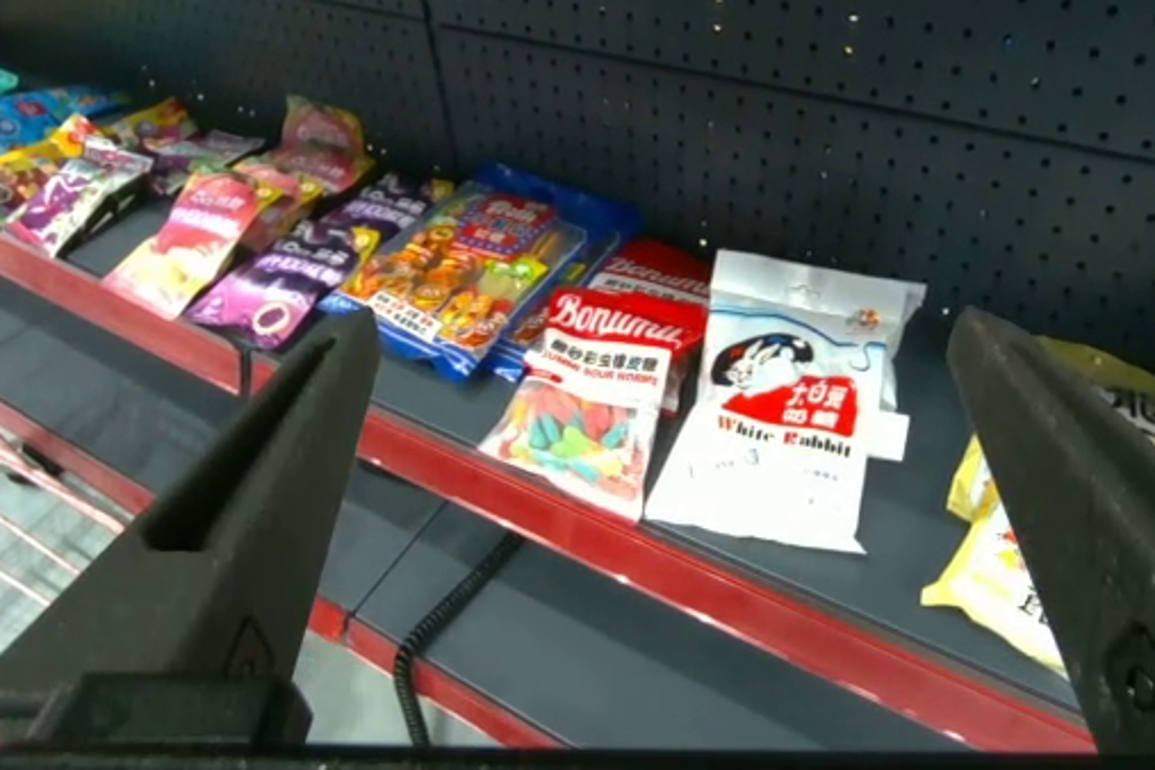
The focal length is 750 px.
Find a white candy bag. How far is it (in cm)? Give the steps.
Pixel: (791, 420)
Edge pixels: (698, 384), (908, 425)
Span in the image = √((908 − 698)² + (425 − 384)²) = 214 px
Physical span ≈ 14.3 cm
Depth = focal length × physical span ÷ span in the image = 750 × 14.3 ÷ 214 = 50.1 cm
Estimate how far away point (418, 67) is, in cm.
71.8
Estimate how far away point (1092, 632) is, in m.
0.088
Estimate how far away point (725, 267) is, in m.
0.574
